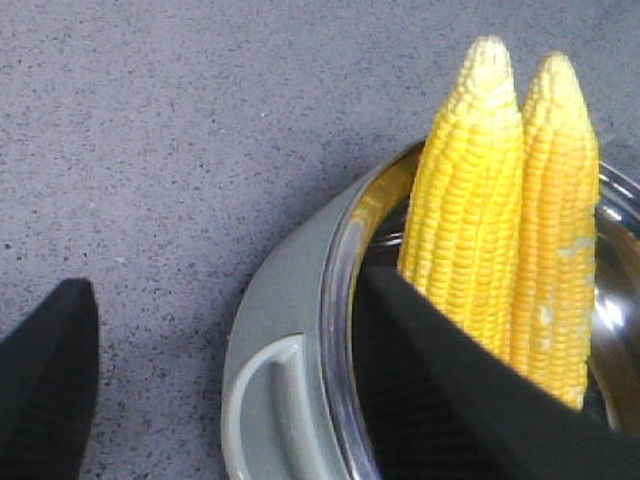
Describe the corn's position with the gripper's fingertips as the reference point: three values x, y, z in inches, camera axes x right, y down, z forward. (3.9, 0.4, 7.0)
